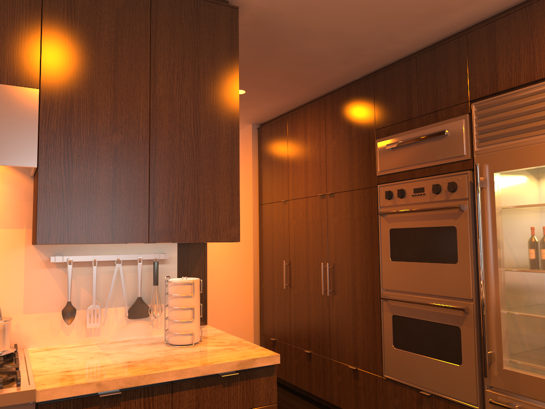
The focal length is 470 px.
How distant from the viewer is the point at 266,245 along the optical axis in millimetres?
4685

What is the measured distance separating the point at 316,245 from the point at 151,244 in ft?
6.02

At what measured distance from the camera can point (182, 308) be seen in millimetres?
2084

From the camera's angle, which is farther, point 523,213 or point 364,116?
point 364,116

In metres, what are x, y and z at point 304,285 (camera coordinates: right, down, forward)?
(0.27, 0.70, 4.08)

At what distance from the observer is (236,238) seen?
2.27 metres

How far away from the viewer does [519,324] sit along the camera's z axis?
2366 millimetres

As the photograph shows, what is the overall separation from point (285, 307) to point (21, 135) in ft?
9.77

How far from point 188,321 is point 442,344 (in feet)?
5.11

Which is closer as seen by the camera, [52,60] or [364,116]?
[52,60]

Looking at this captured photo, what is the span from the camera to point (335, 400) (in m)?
3.65

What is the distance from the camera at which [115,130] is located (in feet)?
6.66

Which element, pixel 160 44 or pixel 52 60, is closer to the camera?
pixel 52 60

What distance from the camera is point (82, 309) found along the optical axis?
86.5 inches

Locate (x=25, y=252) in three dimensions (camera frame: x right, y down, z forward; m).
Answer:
(-1.10, 0.21, 2.10)

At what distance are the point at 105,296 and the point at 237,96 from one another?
116 cm

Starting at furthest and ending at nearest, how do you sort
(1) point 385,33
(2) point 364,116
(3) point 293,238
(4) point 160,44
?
(3) point 293,238, (2) point 364,116, (1) point 385,33, (4) point 160,44

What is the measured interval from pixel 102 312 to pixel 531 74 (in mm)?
2398

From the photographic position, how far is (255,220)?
191 inches

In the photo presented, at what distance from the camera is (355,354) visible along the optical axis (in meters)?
3.46

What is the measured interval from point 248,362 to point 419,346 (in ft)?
4.87

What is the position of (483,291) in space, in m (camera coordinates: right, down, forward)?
(1.11, 0.46, 2.47)

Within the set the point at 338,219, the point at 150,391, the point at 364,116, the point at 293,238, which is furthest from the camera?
the point at 293,238
